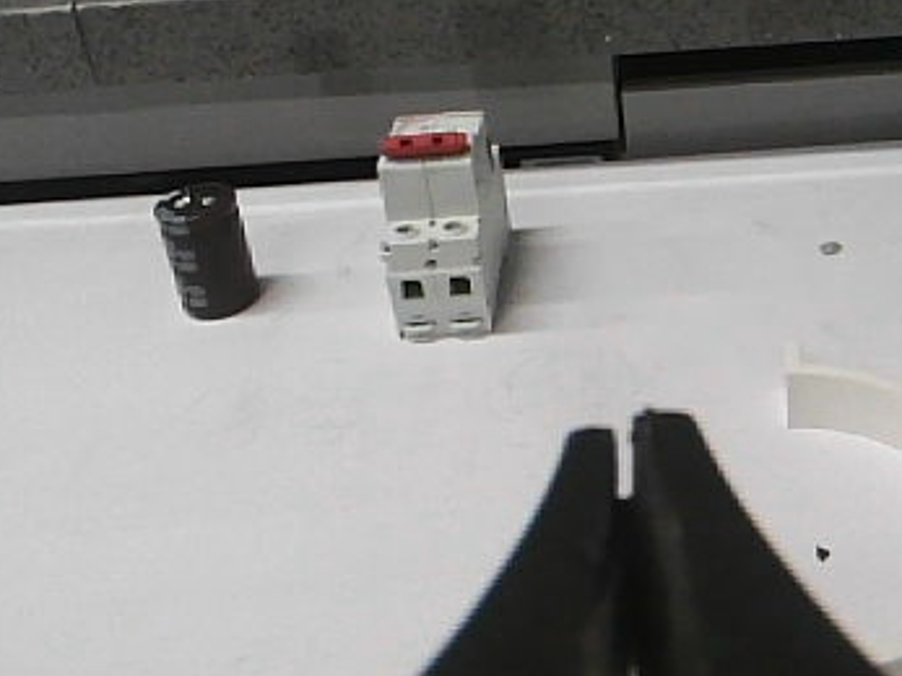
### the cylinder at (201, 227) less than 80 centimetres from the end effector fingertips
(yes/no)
yes

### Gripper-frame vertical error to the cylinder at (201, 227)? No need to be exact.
down by 12 centimetres

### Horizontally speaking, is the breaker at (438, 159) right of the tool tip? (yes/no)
no

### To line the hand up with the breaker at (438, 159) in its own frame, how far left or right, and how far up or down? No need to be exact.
left by 7 centimetres, down by 9 centimetres

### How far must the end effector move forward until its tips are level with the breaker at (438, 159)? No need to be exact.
~34 centimetres

